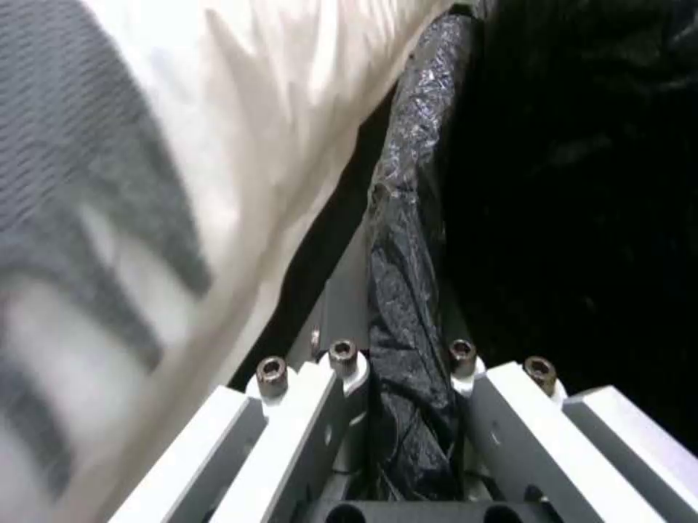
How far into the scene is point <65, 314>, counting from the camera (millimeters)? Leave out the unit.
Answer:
203
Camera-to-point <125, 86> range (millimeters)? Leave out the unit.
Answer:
250
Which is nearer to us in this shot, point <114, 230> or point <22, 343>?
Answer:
point <22, 343>
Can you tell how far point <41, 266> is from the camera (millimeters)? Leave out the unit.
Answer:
199
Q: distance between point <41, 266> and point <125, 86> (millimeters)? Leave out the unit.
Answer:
109
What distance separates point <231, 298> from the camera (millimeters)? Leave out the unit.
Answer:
286
